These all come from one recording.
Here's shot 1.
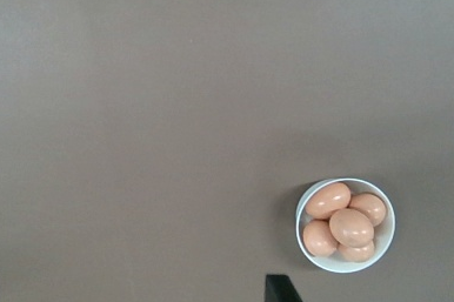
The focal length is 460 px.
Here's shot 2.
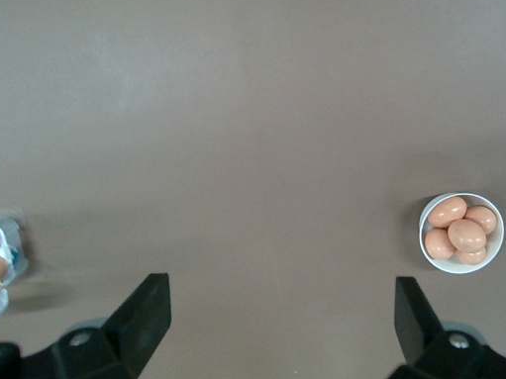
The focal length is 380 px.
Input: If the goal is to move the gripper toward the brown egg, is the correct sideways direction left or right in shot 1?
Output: right
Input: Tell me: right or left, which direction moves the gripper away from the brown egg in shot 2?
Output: left
